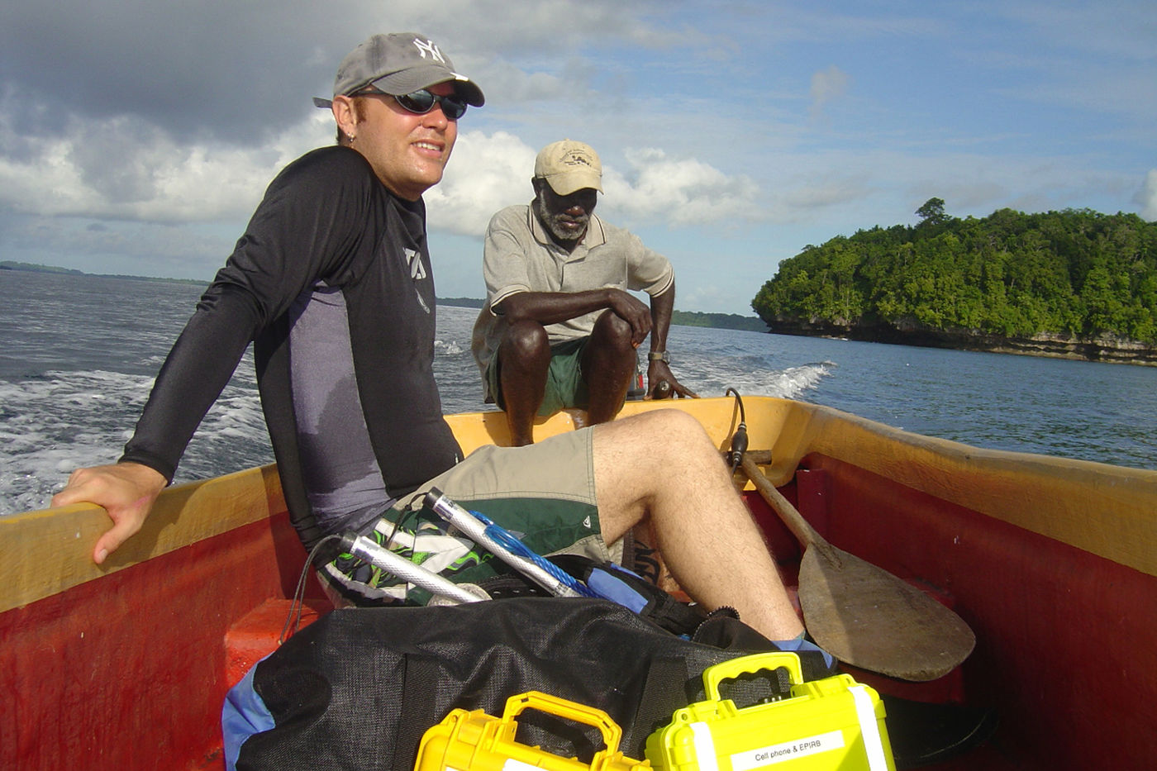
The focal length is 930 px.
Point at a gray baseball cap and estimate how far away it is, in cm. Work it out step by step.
Pixel: (399, 69)
Edge pixels: (338, 67), (482, 89)
Size in pixels = √((482 − 338)² + (89 − 67)²) = 146 px
Physical size ≈ 23.5 cm
Distance = focal length × physical size ÷ size in pixels = 930 × 23.5 ÷ 146 = 149.7 cm
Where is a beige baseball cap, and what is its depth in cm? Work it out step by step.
Pixel: (569, 167)
Edge pixels: (535, 160), (602, 173)
Size in pixels = √((602 − 535)² + (173 − 160)²) = 68 px
Physical size ≈ 18.9 cm
Distance = focal length × physical size ÷ size in pixels = 930 × 18.9 ÷ 68 = 258.5 cm
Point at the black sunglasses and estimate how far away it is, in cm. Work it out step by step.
Pixel: (421, 101)
Edge pixels: (350, 94), (465, 109)
Size in pixels = √((465 − 350)² + (109 − 94)²) = 116 px
Physical size ≈ 18.9 cm
Distance = focal length × physical size ÷ size in pixels = 930 × 18.9 ÷ 116 = 151.5 cm
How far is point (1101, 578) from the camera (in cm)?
131.5
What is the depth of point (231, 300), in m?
1.231
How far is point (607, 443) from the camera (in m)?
1.456
